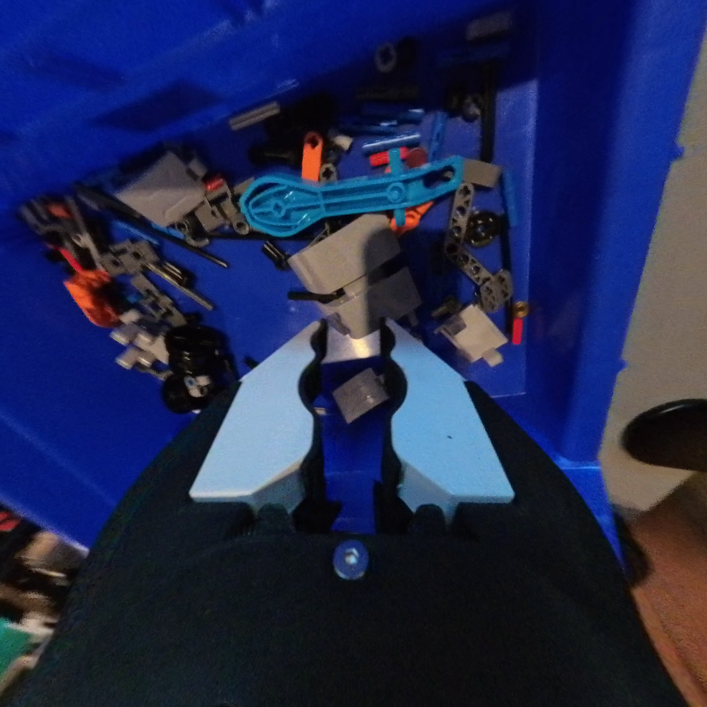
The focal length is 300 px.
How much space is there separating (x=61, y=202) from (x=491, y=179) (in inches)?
8.39

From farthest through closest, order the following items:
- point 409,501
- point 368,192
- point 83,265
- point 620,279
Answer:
point 83,265 → point 368,192 → point 620,279 → point 409,501

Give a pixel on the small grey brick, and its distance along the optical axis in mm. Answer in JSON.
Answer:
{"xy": [358, 398], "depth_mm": 193}

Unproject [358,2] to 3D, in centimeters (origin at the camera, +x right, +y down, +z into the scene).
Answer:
(0.1, -9.5, 8.0)

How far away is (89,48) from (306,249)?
0.254ft

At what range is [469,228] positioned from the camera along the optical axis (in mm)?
138

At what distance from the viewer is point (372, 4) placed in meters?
0.083

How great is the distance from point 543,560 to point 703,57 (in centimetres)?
17.3

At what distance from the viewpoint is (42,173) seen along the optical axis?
5.11 inches

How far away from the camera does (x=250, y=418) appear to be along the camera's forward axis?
8.1 cm

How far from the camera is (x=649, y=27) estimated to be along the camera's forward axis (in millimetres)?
68

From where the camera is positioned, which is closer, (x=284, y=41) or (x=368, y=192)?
(x=284, y=41)

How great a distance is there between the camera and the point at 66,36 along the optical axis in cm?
6.5

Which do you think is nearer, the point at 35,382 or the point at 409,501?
the point at 409,501

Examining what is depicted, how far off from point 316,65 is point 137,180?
8.7 cm

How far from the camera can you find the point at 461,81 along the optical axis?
0.111 metres

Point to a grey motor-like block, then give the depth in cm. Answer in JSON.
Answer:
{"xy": [344, 267], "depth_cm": 13.2}

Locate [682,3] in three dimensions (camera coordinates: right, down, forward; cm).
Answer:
(7.2, -7.7, 6.5)

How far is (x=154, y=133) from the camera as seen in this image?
123 millimetres
